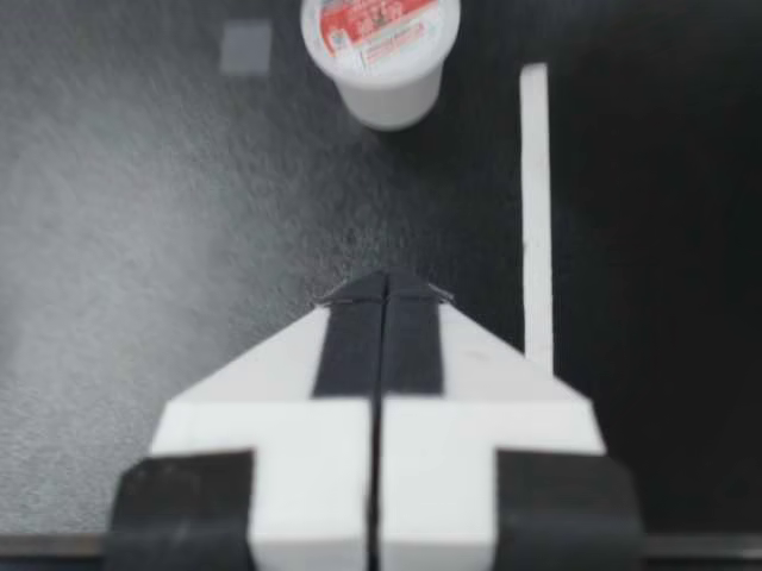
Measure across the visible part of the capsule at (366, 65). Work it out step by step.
True size ≈ 4.0 cm
Opposite edges: (314, 65), (443, 65)
Apparent size = 443 - 314 = 129 px
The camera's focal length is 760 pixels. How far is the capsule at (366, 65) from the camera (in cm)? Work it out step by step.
Depth = focal length × true size / apparent size = 760 × 4.0 / 129 = 23.6 cm
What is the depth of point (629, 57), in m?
0.269
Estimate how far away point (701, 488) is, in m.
0.232
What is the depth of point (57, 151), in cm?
28.1
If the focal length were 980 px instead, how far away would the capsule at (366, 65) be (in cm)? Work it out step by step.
Depth = focal length × true size / apparent size = 980 × 4.0 / 129 = 30.4 cm
